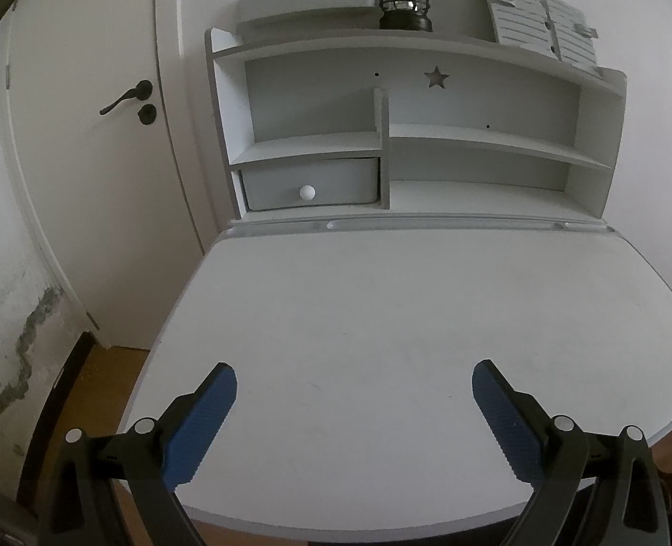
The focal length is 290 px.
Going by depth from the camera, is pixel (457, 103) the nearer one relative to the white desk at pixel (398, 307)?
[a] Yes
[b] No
b
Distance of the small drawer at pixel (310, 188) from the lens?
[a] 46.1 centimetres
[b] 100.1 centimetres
a
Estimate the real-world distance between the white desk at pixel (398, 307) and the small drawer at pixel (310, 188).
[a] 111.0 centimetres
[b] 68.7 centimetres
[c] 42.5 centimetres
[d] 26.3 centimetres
d
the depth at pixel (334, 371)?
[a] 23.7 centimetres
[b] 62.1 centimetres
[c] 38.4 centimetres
a
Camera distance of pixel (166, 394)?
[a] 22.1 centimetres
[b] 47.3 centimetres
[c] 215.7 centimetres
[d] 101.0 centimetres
a
